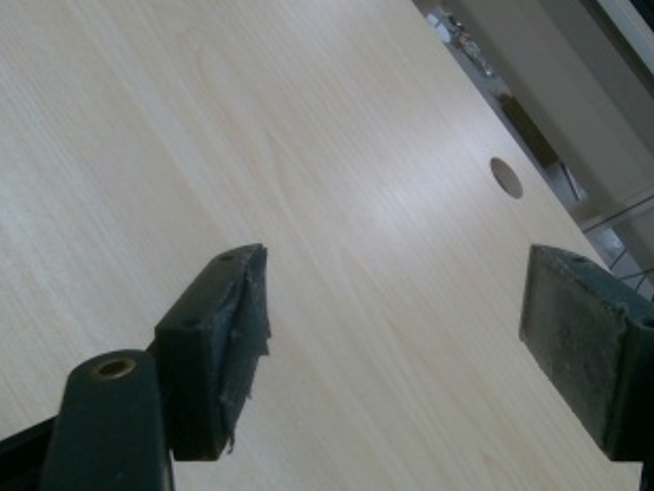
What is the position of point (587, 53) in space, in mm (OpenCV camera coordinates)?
(469, -346, 798)

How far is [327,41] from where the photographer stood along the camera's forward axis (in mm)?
379

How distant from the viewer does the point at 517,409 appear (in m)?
0.31

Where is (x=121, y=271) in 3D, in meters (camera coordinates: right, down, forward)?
(-0.086, 0.011, 0.198)

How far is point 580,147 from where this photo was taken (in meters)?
0.86

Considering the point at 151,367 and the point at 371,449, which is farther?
the point at 371,449

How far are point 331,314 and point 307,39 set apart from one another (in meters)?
0.23

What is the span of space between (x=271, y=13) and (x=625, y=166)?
0.76 metres

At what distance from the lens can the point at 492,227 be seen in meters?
0.40

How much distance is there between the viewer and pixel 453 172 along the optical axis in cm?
40.3

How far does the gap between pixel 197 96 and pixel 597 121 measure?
2.680 feet

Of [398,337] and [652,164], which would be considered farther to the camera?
[652,164]

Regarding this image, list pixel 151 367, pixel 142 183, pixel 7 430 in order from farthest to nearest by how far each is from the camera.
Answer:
pixel 142 183 → pixel 7 430 → pixel 151 367

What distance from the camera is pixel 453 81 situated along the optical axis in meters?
0.49

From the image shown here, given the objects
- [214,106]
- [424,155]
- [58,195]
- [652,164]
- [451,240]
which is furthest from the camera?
[652,164]

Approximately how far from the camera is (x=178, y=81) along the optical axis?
264 mm

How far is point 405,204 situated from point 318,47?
0.475 ft

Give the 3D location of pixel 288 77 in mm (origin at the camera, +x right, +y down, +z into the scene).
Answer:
(-26, -119, 327)

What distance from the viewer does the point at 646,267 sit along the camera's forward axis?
850 millimetres

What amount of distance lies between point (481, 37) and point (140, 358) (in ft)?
3.35

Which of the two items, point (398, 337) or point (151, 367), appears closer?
point (151, 367)

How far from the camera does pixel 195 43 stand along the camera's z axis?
0.29m

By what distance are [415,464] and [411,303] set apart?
0.10m
